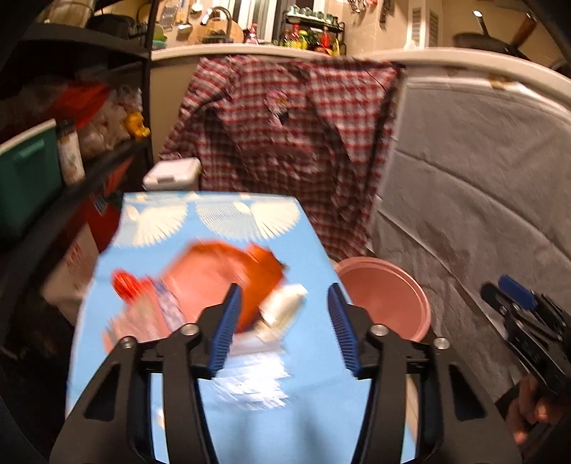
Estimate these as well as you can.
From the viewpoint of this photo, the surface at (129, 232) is 0.422 meters away.
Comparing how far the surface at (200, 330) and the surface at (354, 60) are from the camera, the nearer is the surface at (200, 330).
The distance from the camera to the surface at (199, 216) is 0.505 meters.
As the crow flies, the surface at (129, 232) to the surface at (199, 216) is 0.185 meters.
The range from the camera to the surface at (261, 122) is 0.746 meters.
